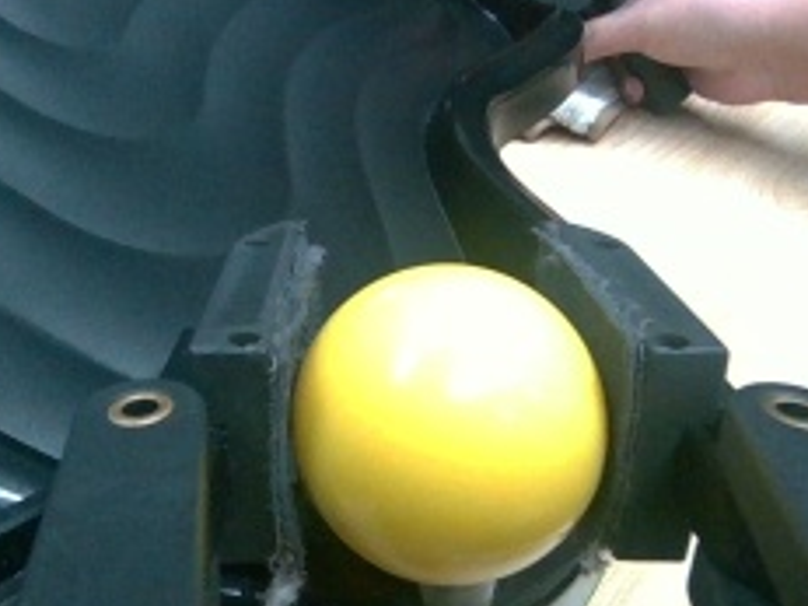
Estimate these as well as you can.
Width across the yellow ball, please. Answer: About 3 centimeters.
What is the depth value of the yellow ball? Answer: About 8 centimeters.
